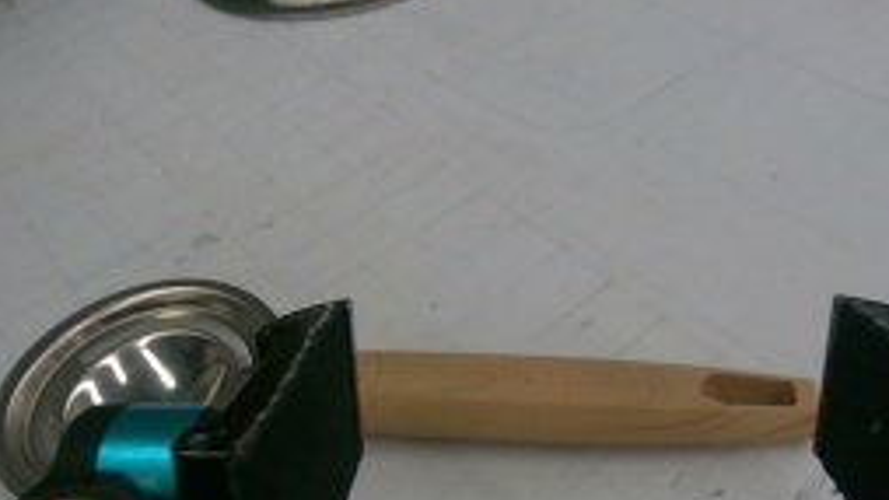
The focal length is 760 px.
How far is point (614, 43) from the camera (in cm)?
30.7
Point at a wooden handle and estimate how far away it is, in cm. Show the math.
Location: (435, 396)
Edges: (583, 442), (587, 361)
Size in the image = √((587 - 583)² + (442 - 361)²) = 81 px
Actual size ≈ 1.9 cm
Distance from the camera = focal length × actual size / size in the image = 760 × 1.9 / 81 = 17.8 cm
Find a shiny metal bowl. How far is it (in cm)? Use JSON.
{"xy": [152, 347], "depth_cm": 19.8}
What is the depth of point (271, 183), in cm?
26.2
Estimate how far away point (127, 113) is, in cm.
29.7
